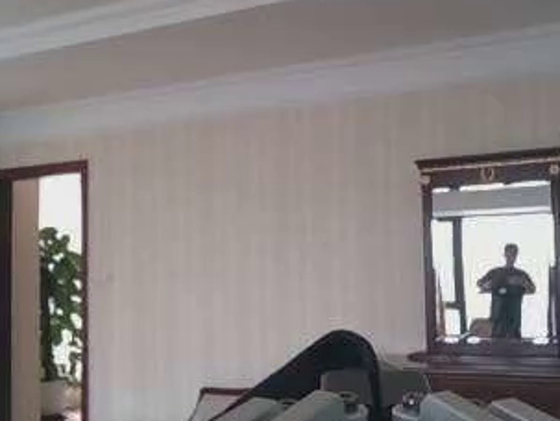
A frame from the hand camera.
Query: How much distance separates the camera from the point at column 315, row 159? A rough figure will do. Answer in a sentence.
Result: From where the picture was taken, the point at column 315, row 159 is about 4.1 meters away.
Query: Is the point at column 405, row 279 nearer than 2.1 meters to the camera or not?
Result: No
Query: the point at column 48, row 102 or the point at column 241, row 17 nearer to camera
Answer in a sentence.
Result: Weighing the point at column 48, row 102 against the point at column 241, row 17 for camera distance, the nearer is the point at column 241, row 17.
Query: Where along the depth axis is the point at column 518, row 32, counting from the camera? A rough figure will do. Answer in a sentence.
Result: The point at column 518, row 32 appears at a camera distance of 3.5 meters.
Query: How far does the point at column 427, row 15 lie from the point of view of this shot? A rough figure will do. Answer in a sentence.
Result: The image puts the point at column 427, row 15 at a depth of 3.3 meters.
Query: Depth of the point at column 442, row 74 from the viewer? A rough figure will do. Answer in a sentence.
Result: In camera coordinates, the point at column 442, row 74 has a depth of 3.7 meters.
